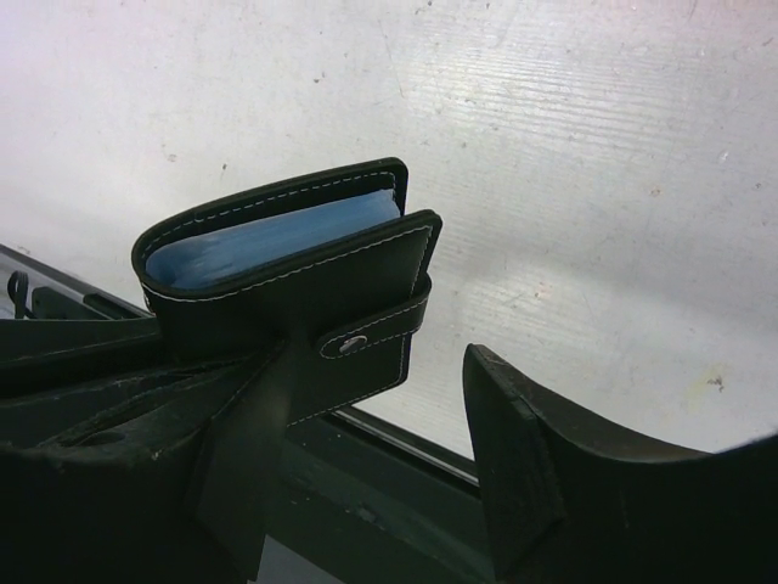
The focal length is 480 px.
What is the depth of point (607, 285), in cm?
26.3
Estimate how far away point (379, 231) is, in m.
0.121
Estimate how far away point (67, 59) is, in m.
0.398
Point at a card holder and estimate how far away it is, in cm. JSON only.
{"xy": [347, 295], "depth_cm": 13.6}
